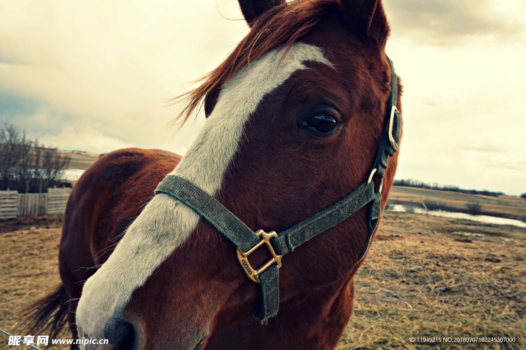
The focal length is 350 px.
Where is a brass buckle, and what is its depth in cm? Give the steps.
Position in the image: (266, 264)
Edge pixels: (247, 276), (274, 231)
Size in the image = √((274 - 247)² + (276 - 231)²) = 52 px
Actual size ≈ 6.2 cm
Distance from the camera = focal length · actual size / size in the image = 350 · 6.2 / 52 = 41.7 cm
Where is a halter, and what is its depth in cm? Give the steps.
Position in the image: (300, 227)
Edge pixels: (233, 242), (397, 150)
Size in the image = √((397 - 233)² + (242 - 150)²) = 188 px
Actual size ≈ 23.1 cm
Distance from the camera = focal length · actual size / size in the image = 350 · 23.1 / 188 = 43.0 cm
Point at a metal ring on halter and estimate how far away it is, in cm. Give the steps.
Position in the image: (391, 129)
Edge pixels: (392, 106), (393, 152)
Size in the image = √((393 - 392)² + (152 - 106)²) = 46 px
Actual size ≈ 6.4 cm
Distance from the camera = focal length · actual size / size in the image = 350 · 6.4 / 46 = 48.7 cm
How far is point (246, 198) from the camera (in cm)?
41.7
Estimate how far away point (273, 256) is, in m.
0.425
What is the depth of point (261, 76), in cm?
44.8
